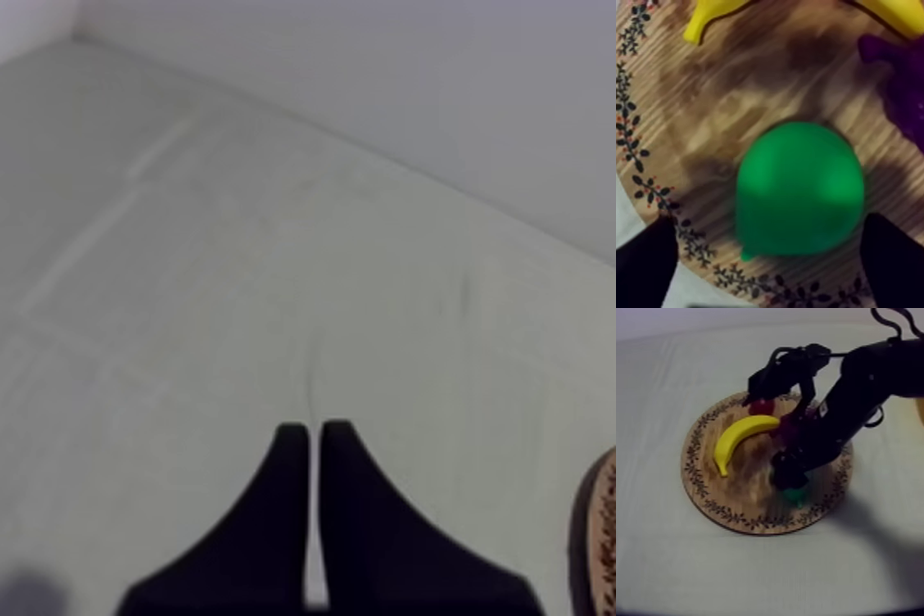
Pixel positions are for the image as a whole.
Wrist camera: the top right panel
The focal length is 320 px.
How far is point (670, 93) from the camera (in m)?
0.19
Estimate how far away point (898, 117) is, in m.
0.15
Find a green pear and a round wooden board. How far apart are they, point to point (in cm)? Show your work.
Green pear: at (798, 188), depth ≈ 13.4 cm
Round wooden board: at (628, 106), depth ≈ 19.4 cm
Gap across the image ≈ 11.9 cm
Depth gap = 19.4 − 13.4 = 6.0 cm
Total distance = √(gap across the image² + depth gap²) = √(11.9² + 6.0²) = 13.3 cm
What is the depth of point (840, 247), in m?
0.18
